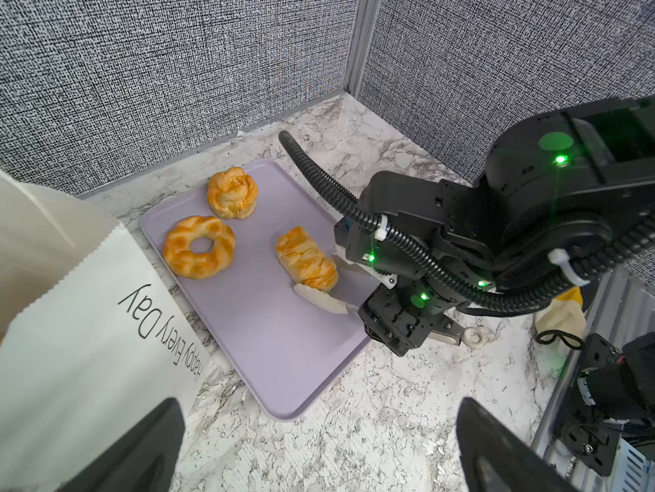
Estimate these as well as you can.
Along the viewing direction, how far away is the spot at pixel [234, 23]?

51 cm

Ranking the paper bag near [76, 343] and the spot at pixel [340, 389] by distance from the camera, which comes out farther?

the spot at pixel [340, 389]

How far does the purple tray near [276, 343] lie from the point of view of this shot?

38 cm

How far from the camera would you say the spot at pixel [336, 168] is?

60 cm

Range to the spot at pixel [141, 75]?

45 cm

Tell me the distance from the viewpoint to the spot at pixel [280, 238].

44 cm

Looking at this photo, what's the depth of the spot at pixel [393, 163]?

65 cm

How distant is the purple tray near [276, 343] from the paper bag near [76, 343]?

27 cm

